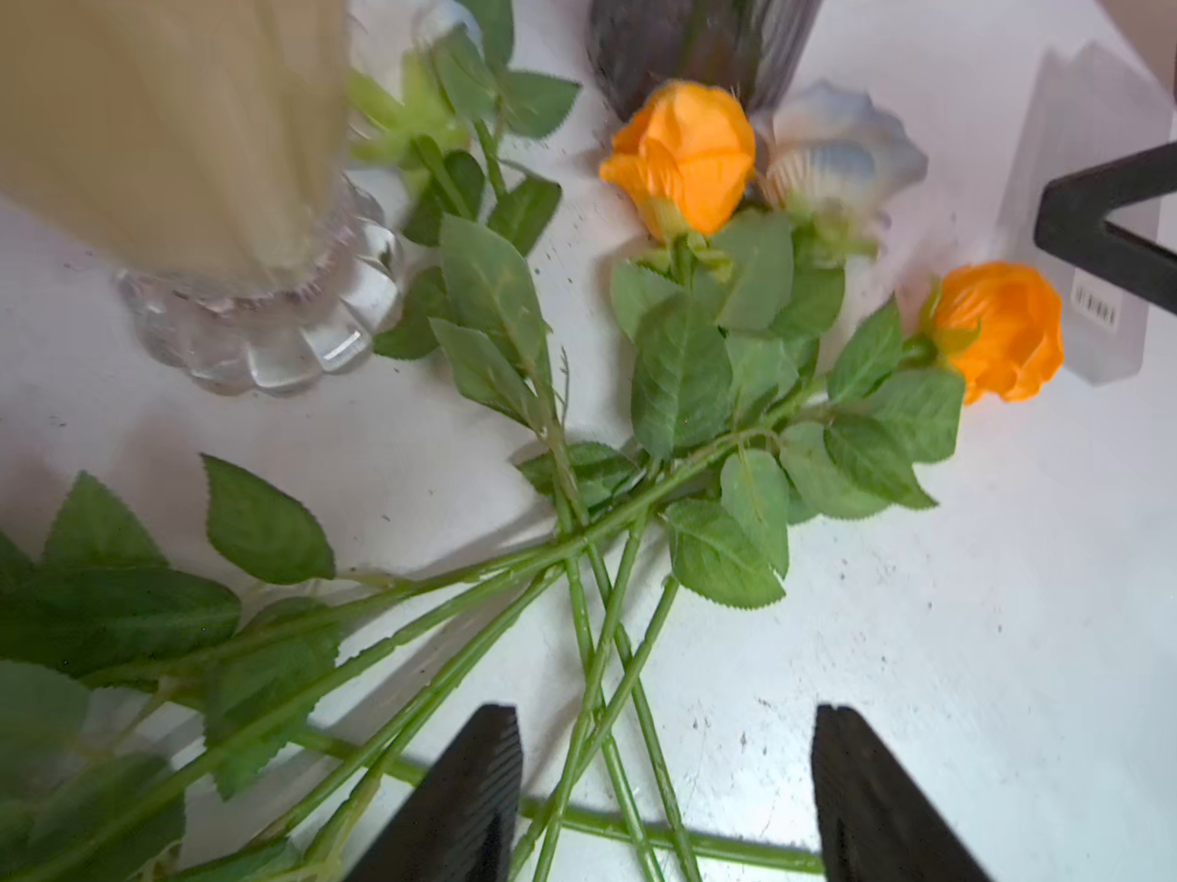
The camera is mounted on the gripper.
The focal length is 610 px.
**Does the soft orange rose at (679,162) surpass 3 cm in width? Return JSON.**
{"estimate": true}

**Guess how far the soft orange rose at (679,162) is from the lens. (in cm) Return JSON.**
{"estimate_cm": 25}

